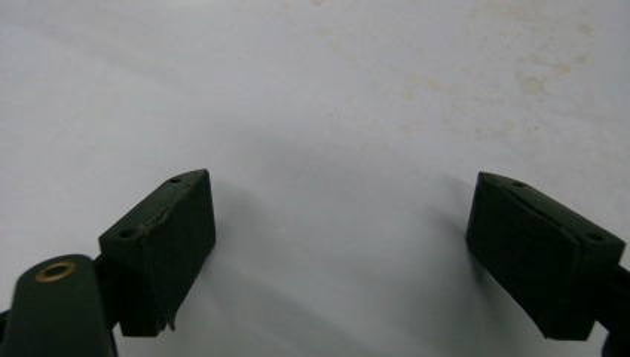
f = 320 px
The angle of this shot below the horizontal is 63 deg.
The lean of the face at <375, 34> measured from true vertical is 90 deg.
